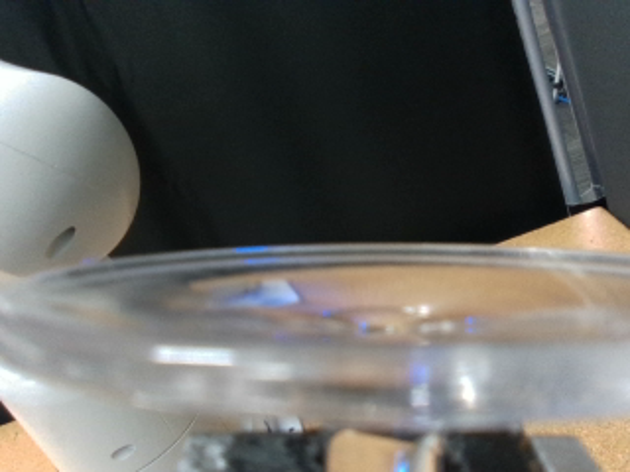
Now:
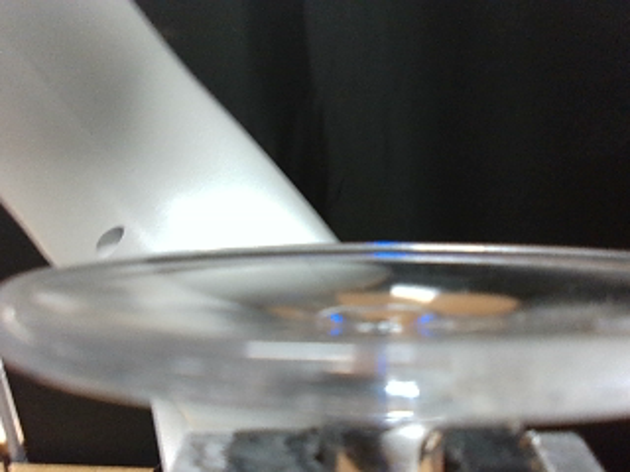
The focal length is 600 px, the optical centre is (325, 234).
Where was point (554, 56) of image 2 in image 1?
out of view
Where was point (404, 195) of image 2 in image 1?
[201, 48]
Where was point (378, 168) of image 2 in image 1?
[164, 28]
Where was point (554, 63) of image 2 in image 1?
out of view
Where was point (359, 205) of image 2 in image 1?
[161, 73]
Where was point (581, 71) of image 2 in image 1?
out of view
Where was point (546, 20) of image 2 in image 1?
out of view
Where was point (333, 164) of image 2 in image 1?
[118, 39]
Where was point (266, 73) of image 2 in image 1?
out of view
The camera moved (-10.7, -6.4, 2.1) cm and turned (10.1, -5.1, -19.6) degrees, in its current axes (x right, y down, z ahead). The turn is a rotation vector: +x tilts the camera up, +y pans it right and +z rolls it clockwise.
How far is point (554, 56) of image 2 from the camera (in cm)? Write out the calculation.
Match in image 1: out of view, so can't triangulate
Depth by eye ≈ 60.7 cm
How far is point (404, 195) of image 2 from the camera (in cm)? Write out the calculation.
Match in image 1: (201, 48)
Lens distortion: small
Without the rotation = (201, 48) rotated by (-10.1, 5.1, 19.6) degrees = (307, 138)
Shift in x = 307 − 404 = -97 px
Pixels from centre = 307 − 325 = -18 px
Depth = (focal length × move right − pixels from centre × move ahead) / shift = (600 × (-10.7) − (-18) × 2.1) / (-97) = (-6420 − (-37.8)) / (-97) = -6382.2 / (-97) = 65.8 cm
